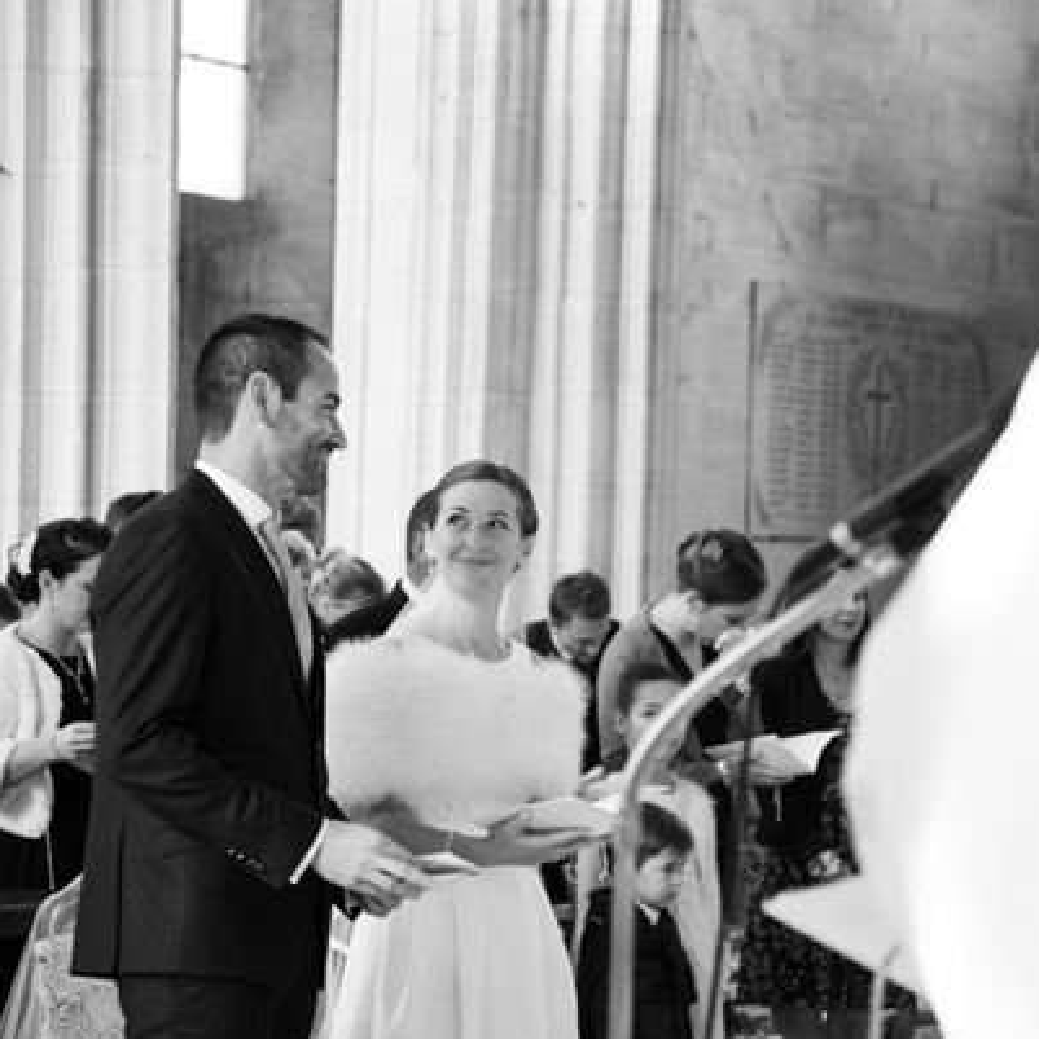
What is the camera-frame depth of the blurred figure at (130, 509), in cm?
754.5
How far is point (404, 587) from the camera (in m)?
6.46
